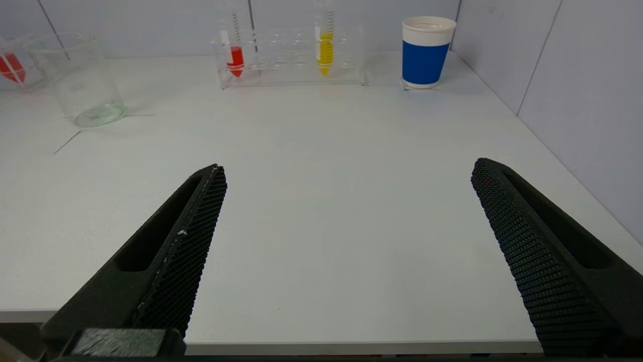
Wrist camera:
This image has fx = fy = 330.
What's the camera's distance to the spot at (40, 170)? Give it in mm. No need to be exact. 369
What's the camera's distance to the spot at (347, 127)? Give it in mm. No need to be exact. 425
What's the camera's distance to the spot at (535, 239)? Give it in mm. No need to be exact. 85
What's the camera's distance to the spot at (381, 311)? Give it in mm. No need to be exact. 226
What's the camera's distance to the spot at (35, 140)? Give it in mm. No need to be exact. 422
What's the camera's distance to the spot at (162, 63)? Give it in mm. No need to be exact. 646
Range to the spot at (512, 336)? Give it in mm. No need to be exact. 209
